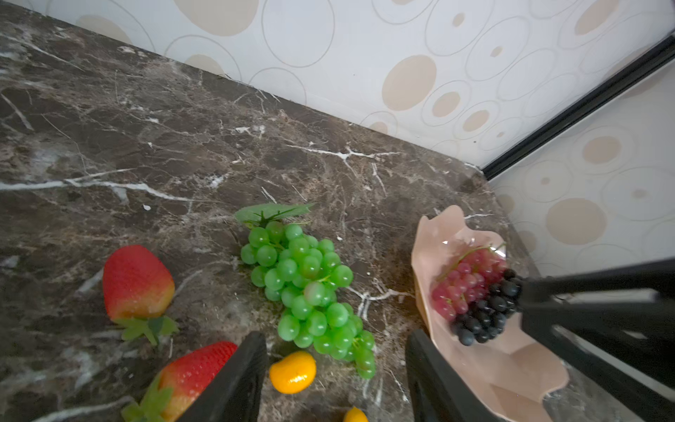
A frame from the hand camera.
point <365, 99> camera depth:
0.46m.
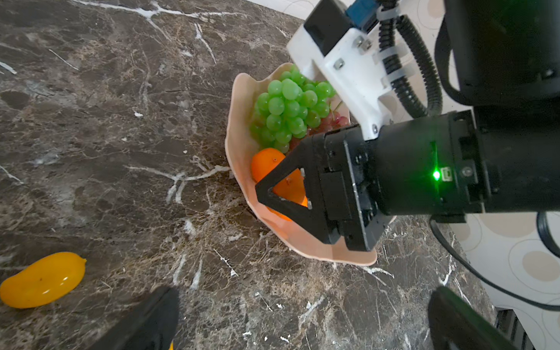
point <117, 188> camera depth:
0.24m.
